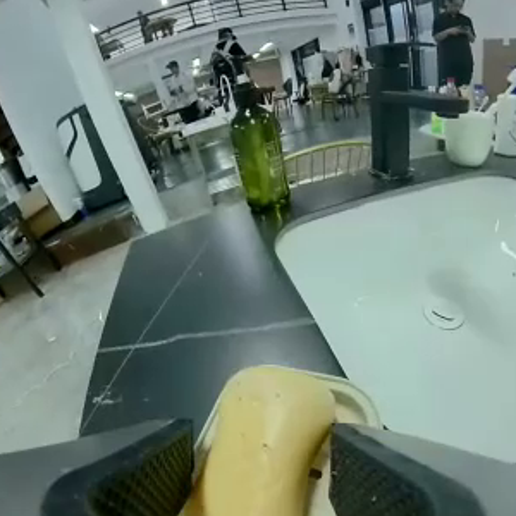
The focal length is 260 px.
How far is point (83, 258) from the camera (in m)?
2.37
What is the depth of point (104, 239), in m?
2.31
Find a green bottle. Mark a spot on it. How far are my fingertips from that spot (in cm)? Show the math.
Where the fingertips would meet: pixel (240, 417), depth ~ 10.7 cm
Green bottle: pixel (258, 152), depth ~ 28.0 cm
Forward = object depth - fingertip depth = 28.0 - 10.7 = 17.3 cm
Right of the fingertips ~ 1.0 cm
Down from the fingertips ~ -21.9 cm
Total distance = sqrt(forward**2 + right**2 + down**2) = sqrt(17.3**2 + 1.0**2 + (-21.9)**2) = 27.9 cm
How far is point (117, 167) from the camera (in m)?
1.94
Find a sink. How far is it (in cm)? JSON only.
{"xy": [477, 281], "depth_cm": 17.1}
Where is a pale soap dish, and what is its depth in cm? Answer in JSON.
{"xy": [348, 403], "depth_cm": 11.0}
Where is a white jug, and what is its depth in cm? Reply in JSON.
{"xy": [470, 138], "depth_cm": 29.3}
